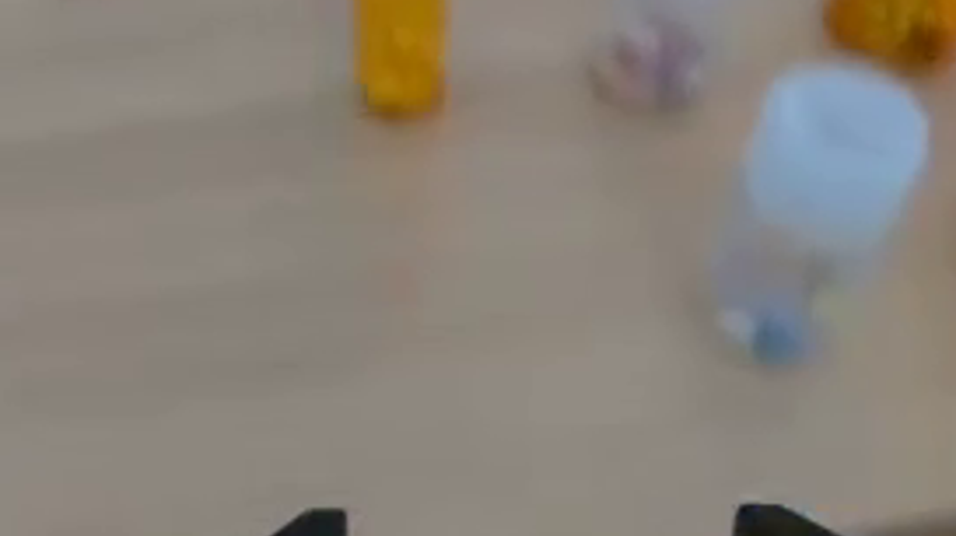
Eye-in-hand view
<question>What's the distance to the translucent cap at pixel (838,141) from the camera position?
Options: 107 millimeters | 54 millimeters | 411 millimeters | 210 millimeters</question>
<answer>210 millimeters</answer>
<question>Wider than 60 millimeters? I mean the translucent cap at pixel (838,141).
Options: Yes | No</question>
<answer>No</answer>
